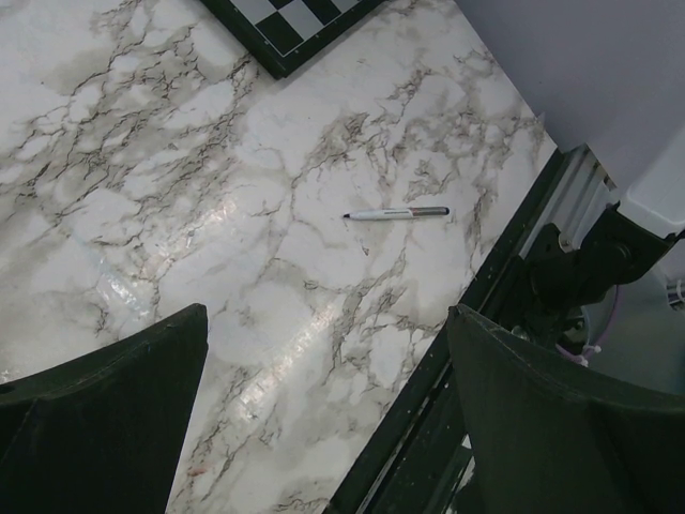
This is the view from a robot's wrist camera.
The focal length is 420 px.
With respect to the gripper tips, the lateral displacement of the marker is 4.1 cm right.
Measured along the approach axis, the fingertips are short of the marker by 21.0 cm.
